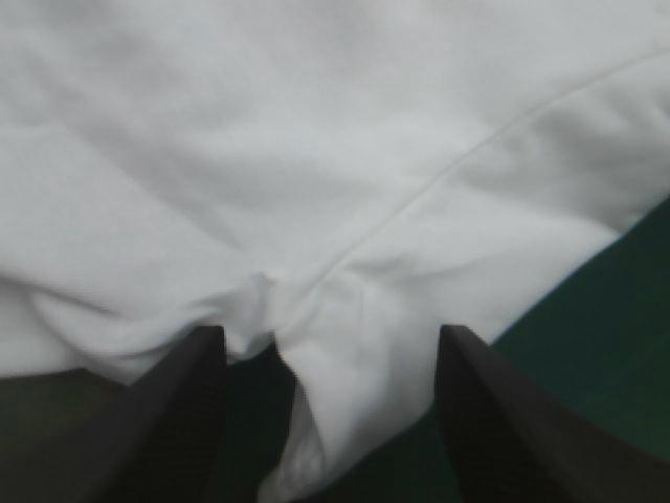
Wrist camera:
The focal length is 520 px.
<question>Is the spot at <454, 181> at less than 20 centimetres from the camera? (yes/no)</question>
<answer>Yes</answer>
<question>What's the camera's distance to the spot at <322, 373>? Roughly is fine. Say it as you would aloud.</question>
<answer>Thirteen centimetres</answer>
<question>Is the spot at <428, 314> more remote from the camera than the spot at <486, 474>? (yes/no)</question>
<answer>Yes</answer>
